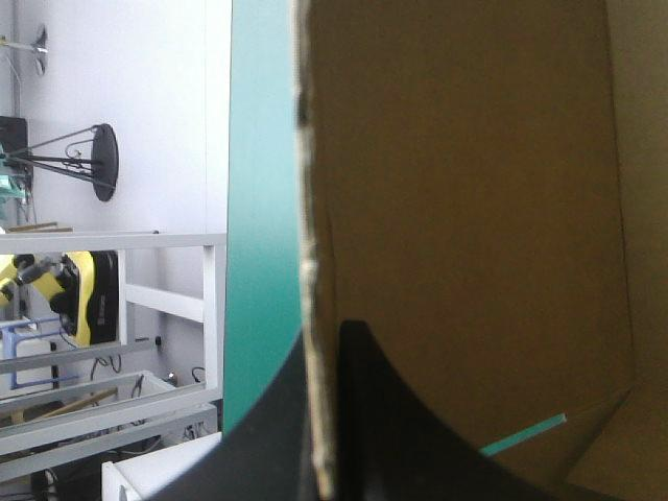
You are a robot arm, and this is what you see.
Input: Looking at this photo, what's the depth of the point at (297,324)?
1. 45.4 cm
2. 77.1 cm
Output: 1.
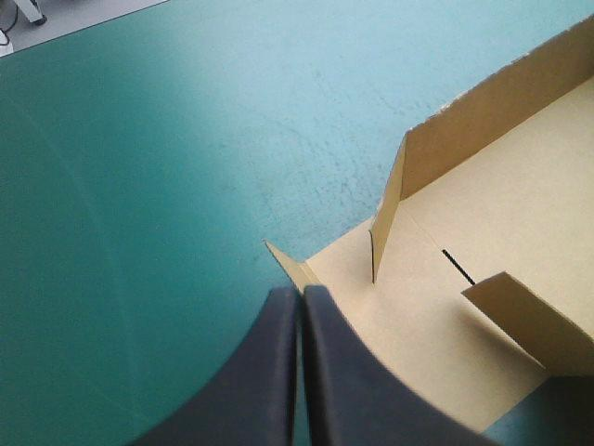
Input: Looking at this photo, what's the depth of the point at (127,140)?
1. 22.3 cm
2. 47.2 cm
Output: 2.
